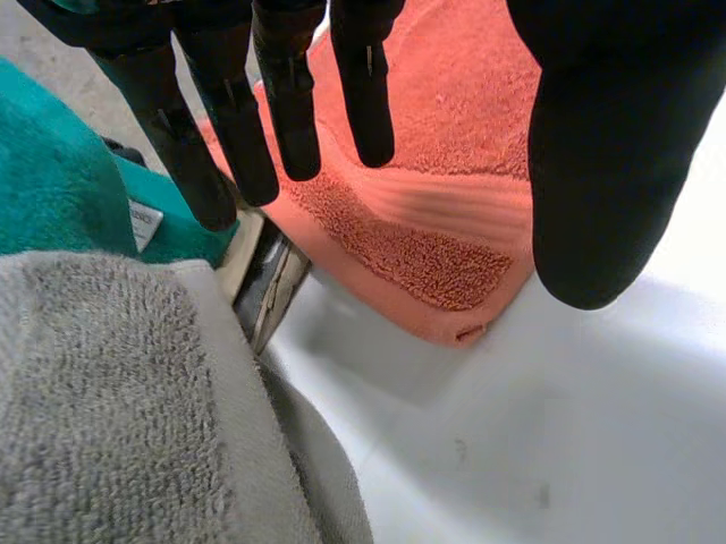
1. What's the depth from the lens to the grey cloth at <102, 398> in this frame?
about 12.3 centimeters
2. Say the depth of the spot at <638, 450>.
about 9.6 centimeters
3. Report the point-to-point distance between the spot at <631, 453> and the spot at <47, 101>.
about 23.1 centimeters
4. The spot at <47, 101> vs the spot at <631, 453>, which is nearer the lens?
the spot at <631, 453>
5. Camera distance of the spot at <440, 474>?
about 12.2 centimeters
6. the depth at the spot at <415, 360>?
about 15.0 centimeters
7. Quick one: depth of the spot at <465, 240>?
about 15.9 centimeters
